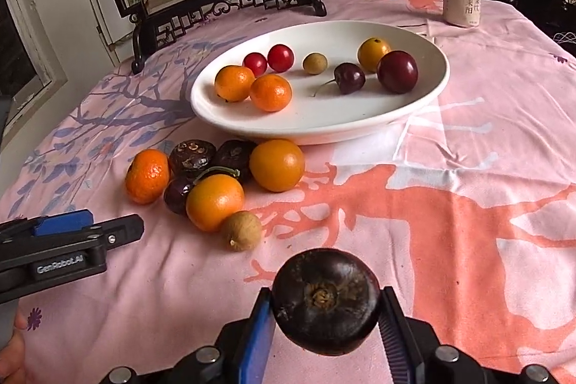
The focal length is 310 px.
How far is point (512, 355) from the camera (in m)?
0.127
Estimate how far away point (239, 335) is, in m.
0.089
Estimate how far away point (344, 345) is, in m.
0.104
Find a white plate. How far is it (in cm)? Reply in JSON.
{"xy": [373, 101], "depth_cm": 26.5}
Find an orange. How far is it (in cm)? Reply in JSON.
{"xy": [275, 162], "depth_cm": 19.9}
